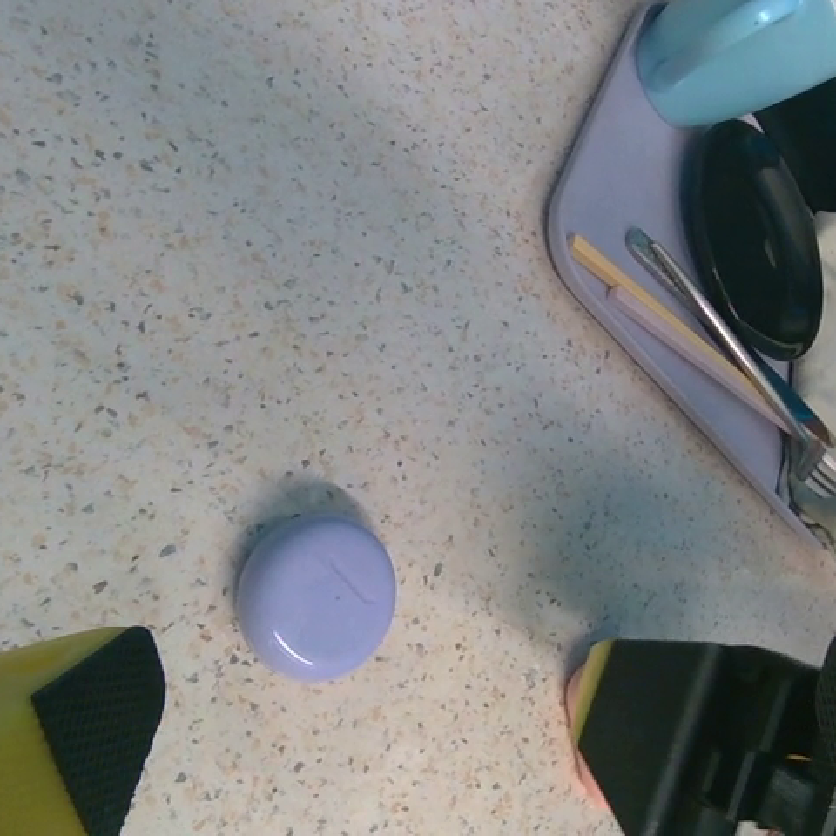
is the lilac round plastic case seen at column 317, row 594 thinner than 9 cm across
Yes.
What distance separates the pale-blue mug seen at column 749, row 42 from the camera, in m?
About 0.327 m.
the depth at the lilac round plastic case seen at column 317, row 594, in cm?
About 19.6 cm.
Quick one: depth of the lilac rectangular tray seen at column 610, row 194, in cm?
About 34.3 cm.
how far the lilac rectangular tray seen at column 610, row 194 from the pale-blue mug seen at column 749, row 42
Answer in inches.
About 3.8 in.
